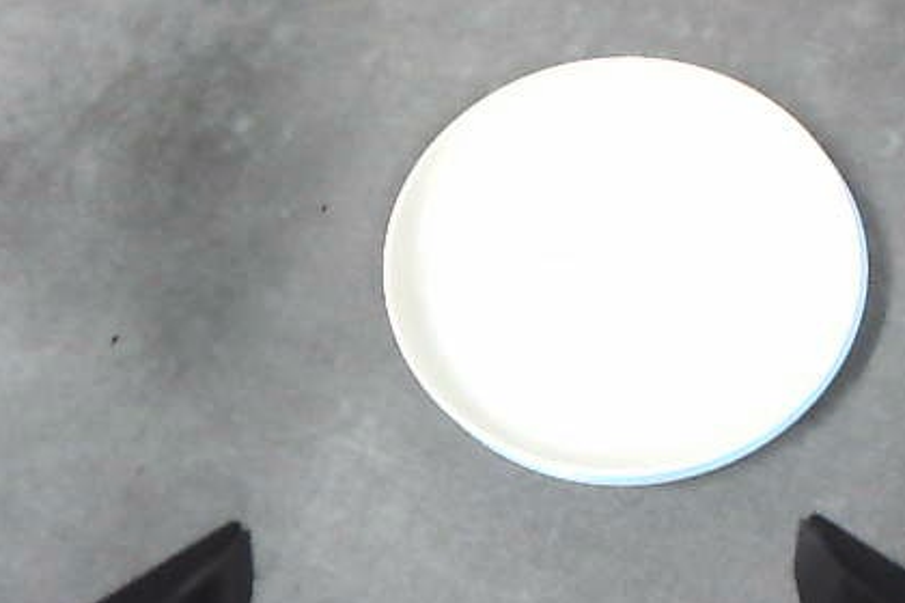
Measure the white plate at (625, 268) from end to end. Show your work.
Physical span ~ 21.4 cm
Edges: (384, 271), (867, 271)
Span in pixels = 867 - 384 = 483 px
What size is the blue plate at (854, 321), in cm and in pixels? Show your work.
Physical span ~ 21.4 cm
Edges: (384, 271), (867, 271)
Span in pixels = 867 - 384 = 483 px
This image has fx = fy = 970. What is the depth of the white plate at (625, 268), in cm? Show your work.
Distance = focal length * physical span / span in pixels = 970 * 21.4 / 483 = 43.0 cm
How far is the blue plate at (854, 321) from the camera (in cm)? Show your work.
Distance = focal length * physical span / span in pixels = 970 * 21.4 / 483 = 43.0 cm
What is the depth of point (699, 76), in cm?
46.4
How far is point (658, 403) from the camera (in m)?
0.413
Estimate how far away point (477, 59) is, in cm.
52.2
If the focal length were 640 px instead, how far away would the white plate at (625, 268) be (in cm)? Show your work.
Distance = focal length * physical span / span in pixels = 640 * 21.4 / 483 = 28.4 cm
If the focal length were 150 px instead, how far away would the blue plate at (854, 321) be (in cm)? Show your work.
Distance = focal length * physical span / span in pixels = 150 * 21.4 / 483 = 6.6 cm
